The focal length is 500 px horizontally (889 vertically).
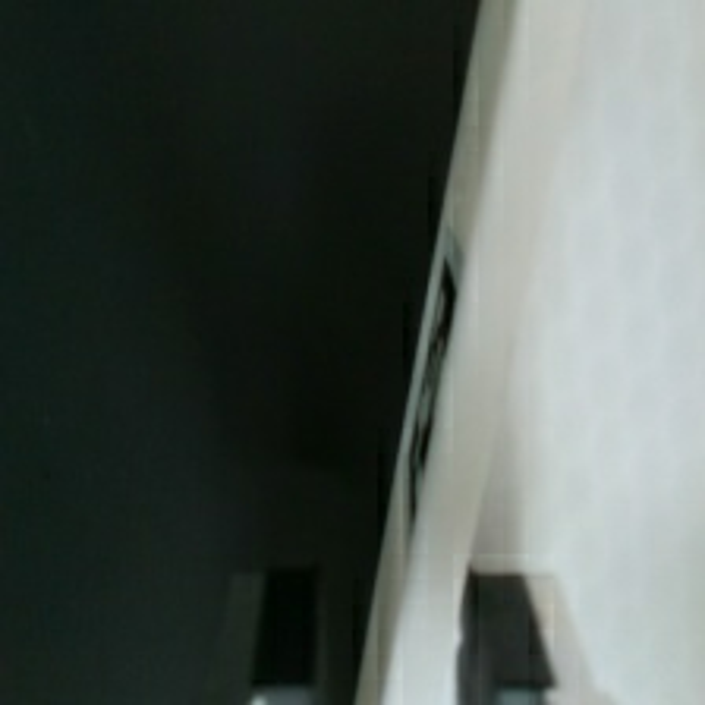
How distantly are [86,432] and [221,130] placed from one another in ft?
0.142

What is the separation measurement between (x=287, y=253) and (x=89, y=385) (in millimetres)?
42

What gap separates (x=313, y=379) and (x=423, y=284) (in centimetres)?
2.2

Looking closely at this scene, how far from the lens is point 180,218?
89 mm

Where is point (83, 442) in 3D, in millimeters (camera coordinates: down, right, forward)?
(10, -53, 97)

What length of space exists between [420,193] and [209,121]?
0.121 ft

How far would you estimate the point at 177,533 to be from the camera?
9.9cm

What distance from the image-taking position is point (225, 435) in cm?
9.5

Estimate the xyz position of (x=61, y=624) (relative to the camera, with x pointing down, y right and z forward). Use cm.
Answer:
(3.2, -6.1, 10.3)

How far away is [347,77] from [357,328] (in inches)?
0.96

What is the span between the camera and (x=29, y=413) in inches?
3.79

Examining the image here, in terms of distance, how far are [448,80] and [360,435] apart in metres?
0.039

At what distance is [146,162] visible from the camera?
88 mm

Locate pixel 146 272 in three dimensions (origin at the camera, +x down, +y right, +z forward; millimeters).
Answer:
(-8, -39, 91)

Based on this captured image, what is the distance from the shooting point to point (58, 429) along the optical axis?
0.317ft

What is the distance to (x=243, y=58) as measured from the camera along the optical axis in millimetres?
84

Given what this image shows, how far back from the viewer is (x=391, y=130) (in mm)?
82

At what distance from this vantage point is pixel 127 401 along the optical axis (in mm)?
95
